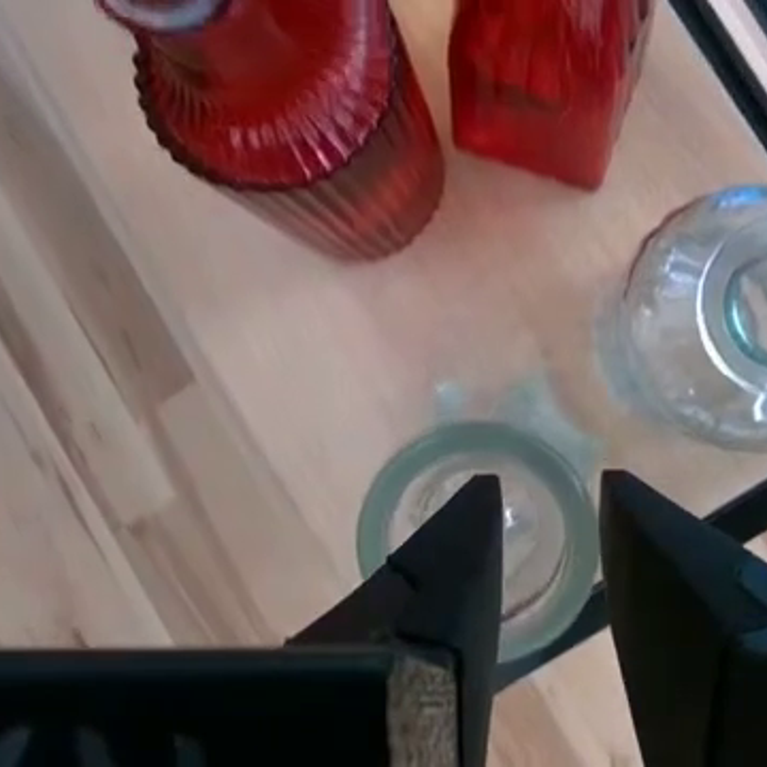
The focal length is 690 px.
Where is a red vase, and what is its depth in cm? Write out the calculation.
Pixel: (544, 54)
Endpoints: (448, 60), (630, 97)
Apparent size = √((630 − 448)² + (97 − 60)²) = 186 px
Real size ≈ 4.7 cm
Depth = focal length × real size / apparent size = 690 × 4.7 / 186 = 17.4 cm
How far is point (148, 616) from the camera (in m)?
0.387
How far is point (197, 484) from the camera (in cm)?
38.6
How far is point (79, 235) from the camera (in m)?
0.391
